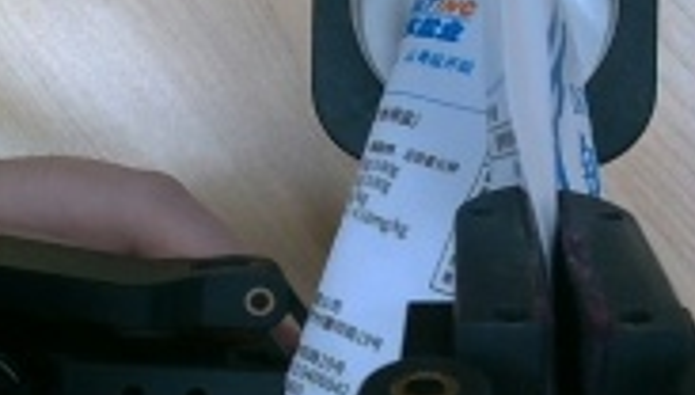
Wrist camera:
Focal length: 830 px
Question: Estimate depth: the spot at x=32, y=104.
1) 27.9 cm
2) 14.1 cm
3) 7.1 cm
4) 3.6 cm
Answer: 1) 27.9 cm

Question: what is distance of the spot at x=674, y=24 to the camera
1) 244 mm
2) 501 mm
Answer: 1) 244 mm

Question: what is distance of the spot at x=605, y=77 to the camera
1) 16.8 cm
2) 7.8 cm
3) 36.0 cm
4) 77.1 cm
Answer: 1) 16.8 cm

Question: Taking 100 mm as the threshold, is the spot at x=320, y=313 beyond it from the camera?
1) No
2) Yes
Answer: 2) Yes

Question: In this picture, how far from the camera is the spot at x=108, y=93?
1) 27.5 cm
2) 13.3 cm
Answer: 1) 27.5 cm

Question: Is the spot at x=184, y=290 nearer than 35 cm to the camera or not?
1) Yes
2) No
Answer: 1) Yes

